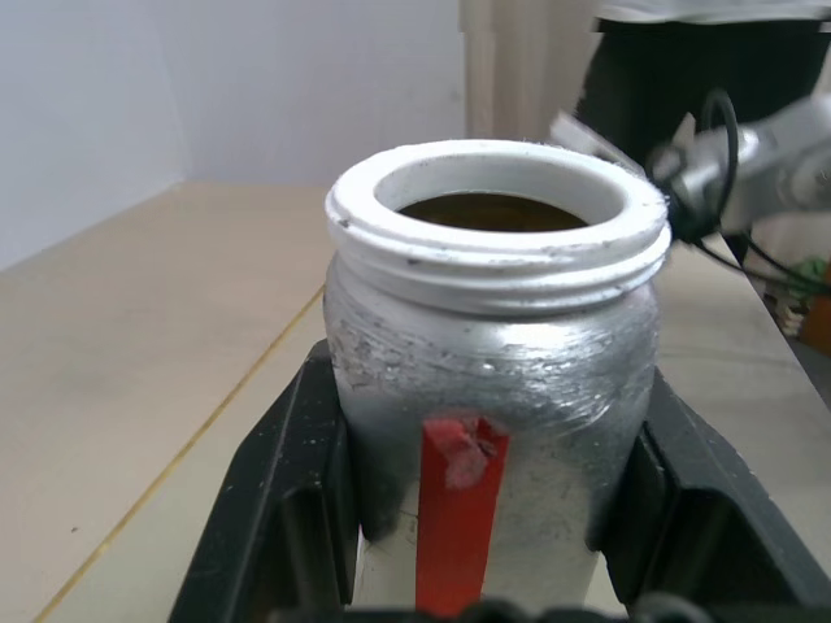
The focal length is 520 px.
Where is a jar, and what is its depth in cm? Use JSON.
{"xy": [486, 428], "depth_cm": 5.7}
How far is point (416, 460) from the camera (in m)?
0.062
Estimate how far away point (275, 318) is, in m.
0.428
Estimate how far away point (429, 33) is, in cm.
83.3
